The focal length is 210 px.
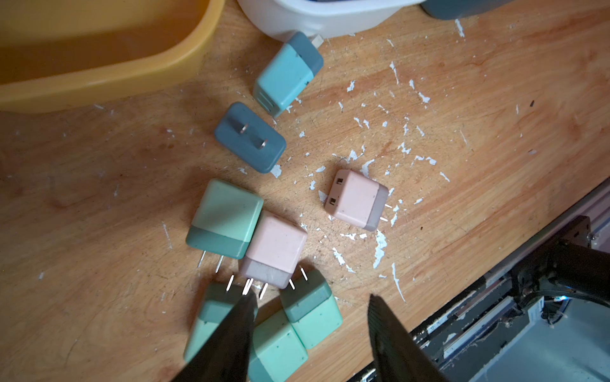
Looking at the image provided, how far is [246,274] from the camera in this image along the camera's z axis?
156 mm

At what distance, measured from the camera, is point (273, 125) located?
0.180 meters

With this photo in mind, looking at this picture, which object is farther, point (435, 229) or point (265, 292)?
point (435, 229)

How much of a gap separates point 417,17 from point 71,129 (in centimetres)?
30.5

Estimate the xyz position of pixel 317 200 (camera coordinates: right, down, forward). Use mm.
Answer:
(9, 14, 200)

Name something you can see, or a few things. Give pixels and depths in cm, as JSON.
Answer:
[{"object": "plugs", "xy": [355, 198], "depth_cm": 18.3}]

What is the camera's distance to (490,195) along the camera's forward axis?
0.925ft

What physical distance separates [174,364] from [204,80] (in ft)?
0.687

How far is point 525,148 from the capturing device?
0.298m

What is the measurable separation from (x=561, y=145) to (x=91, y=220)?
1.879 feet

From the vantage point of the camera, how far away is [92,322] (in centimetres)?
15.0

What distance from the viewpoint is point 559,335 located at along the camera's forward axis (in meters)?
0.378

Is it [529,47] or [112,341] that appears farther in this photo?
[529,47]

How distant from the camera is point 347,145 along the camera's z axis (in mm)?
205

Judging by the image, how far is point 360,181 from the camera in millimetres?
183

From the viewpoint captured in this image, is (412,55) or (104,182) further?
(412,55)

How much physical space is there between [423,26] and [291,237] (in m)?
0.240

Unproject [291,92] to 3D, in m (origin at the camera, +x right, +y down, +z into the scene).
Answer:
(-0.011, -0.058, 0.143)
